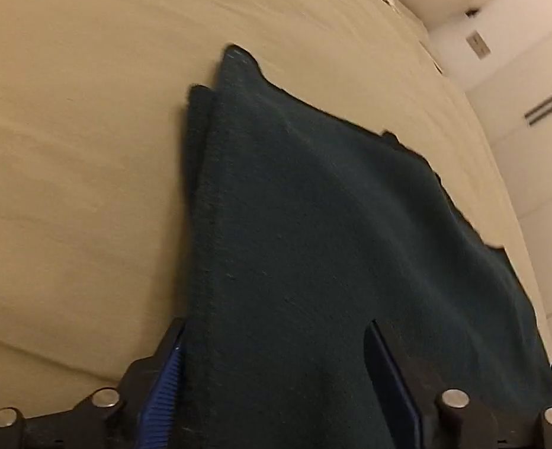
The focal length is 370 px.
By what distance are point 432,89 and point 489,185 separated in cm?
29.5

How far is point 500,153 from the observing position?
1779 millimetres

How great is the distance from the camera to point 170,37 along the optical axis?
0.28 meters

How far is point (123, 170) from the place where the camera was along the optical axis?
19.8 cm

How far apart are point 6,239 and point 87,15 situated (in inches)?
7.85

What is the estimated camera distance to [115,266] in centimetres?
16.8

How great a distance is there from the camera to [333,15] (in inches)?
24.99

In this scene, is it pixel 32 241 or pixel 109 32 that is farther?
pixel 109 32

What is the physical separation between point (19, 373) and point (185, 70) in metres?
0.25

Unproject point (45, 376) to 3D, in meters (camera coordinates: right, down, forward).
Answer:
(-0.094, 0.061, 0.119)

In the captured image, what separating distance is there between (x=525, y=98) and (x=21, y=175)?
7.724 feet

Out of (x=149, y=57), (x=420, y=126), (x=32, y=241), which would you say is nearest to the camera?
(x=32, y=241)

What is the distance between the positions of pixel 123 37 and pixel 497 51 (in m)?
2.42

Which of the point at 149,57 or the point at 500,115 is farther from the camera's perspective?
the point at 500,115

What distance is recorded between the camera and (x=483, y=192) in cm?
73.3

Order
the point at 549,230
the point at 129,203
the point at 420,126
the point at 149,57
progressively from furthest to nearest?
the point at 549,230
the point at 420,126
the point at 149,57
the point at 129,203

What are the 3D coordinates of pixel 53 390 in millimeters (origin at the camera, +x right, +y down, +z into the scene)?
(-90, 66, 118)

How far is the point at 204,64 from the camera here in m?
0.30

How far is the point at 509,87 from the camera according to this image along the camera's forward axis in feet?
6.08

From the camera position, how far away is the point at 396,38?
0.92 meters

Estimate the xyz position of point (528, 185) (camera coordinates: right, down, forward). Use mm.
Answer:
(1285, -211, 1561)

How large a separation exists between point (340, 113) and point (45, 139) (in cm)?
32.8

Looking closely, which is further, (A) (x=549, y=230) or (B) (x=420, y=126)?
(A) (x=549, y=230)
